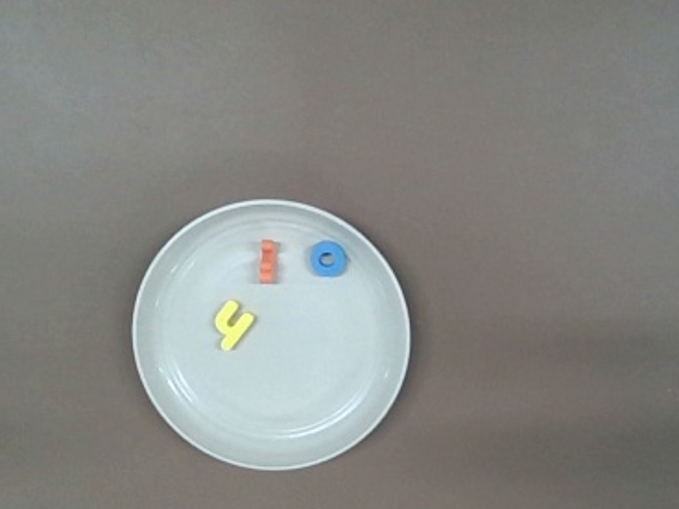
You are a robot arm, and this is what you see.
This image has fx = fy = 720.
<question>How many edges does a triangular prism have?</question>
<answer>Nine edges.</answer>
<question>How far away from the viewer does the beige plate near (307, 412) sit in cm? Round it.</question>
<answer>53 centimeters</answer>
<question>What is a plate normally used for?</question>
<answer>Holding or serving food.</answer>
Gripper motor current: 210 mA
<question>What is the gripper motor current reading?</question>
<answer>The gripper motor current is 210 mA.</answer>
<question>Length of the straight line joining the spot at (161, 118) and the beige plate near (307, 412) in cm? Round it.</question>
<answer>24 centimeters</answer>
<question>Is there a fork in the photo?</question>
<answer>No, there is no fork in the photo.</answer>
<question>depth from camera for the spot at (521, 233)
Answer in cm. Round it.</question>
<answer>52 centimeters</answer>
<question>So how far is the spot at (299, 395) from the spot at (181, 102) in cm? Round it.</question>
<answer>23 centimeters</answer>
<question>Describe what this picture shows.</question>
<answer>A pale round plate on a plain brownish surface holds three small colorful pieces: one orange, one blue ring-shaped and one yellow, shaped like a letter y.</answer>
